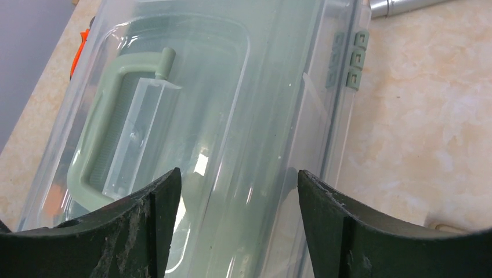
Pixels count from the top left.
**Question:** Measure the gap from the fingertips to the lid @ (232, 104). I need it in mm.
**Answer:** 42 mm, roughly.

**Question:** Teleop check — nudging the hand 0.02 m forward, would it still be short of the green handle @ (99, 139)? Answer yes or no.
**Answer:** Yes

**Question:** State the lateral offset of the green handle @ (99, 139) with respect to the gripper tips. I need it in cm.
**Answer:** Roughly 9.8 cm left for the green handle @ (99, 139).

